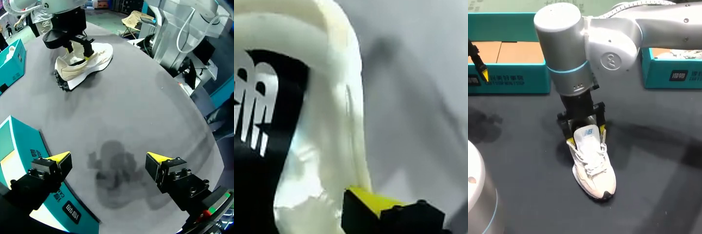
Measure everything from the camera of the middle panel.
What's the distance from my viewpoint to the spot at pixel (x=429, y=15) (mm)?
225 mm
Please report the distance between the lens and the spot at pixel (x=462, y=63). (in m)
0.259 m
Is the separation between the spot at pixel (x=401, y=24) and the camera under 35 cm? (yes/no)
Yes
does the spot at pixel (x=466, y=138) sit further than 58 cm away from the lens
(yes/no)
No
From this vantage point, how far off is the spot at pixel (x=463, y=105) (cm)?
27.3 cm
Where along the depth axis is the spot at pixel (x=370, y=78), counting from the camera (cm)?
20.7 cm
